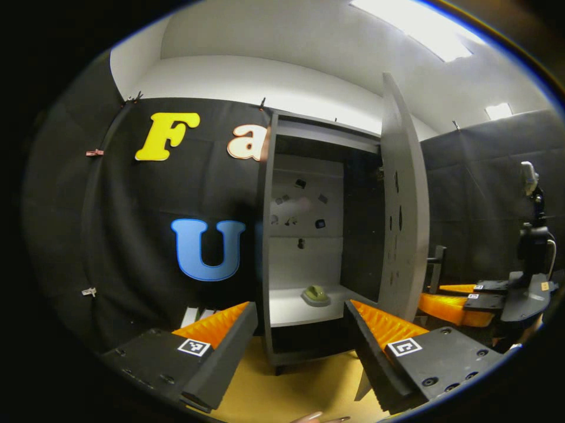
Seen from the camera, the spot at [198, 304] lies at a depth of 69.8 cm.
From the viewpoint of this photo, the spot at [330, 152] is 64.3 cm away.
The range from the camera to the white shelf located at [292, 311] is 49.5 cm.
